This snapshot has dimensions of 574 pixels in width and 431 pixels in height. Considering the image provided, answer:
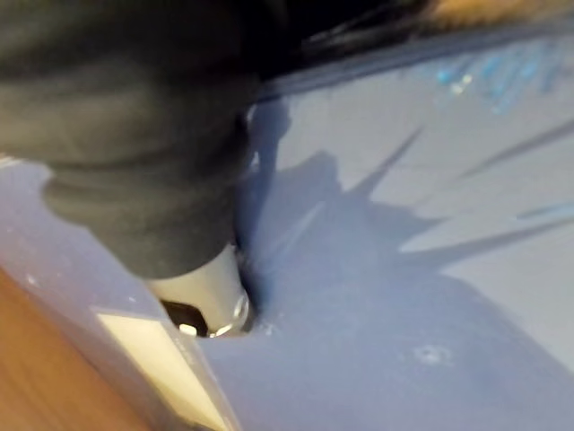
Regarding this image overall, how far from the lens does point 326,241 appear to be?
0.116 m

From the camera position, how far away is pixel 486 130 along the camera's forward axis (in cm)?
7.2

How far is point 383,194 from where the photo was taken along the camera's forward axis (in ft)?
0.315

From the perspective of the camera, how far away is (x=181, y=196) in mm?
81

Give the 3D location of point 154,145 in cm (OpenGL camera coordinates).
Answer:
(-3.1, 2.0, -6.9)

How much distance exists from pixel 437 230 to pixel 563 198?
0.032m

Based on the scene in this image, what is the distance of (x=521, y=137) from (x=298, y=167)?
0.215ft

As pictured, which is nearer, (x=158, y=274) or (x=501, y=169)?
(x=501, y=169)

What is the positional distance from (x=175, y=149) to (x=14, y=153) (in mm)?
34

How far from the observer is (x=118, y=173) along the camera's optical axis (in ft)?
0.232

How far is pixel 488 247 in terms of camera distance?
0.087 meters

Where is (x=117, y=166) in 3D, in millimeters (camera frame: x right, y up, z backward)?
(-41, 15, -69)

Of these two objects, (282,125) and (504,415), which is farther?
(504,415)

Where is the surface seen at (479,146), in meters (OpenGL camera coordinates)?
(0.056, 0.022, -0.075)

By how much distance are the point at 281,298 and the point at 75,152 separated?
0.353 feet

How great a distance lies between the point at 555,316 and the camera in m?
0.077

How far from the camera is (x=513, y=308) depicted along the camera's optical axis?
0.090 meters

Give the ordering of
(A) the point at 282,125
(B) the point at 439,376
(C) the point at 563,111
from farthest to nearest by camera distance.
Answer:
(B) the point at 439,376 > (A) the point at 282,125 > (C) the point at 563,111

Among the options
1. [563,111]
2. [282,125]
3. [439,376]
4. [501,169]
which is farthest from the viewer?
[439,376]

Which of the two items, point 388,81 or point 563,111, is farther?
point 388,81

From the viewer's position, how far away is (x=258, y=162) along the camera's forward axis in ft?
0.353

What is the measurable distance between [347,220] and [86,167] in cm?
8.5

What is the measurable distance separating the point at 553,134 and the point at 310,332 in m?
0.123
